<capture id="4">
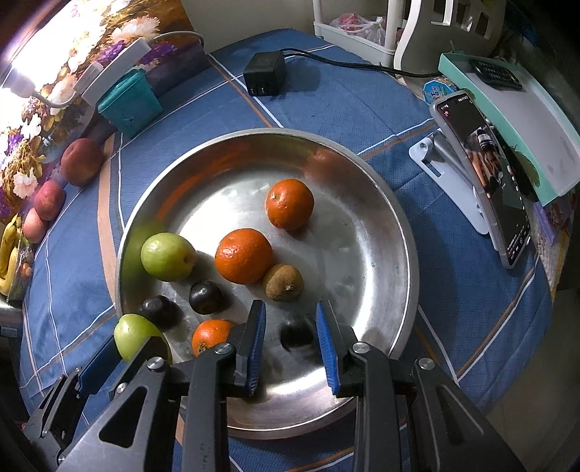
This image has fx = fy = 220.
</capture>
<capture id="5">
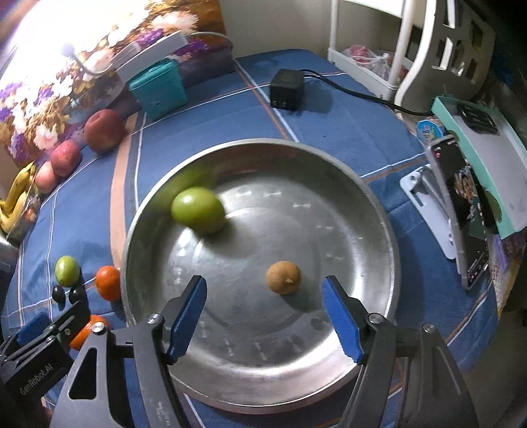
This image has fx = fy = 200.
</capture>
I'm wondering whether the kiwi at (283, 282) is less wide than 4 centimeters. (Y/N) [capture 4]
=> Y.
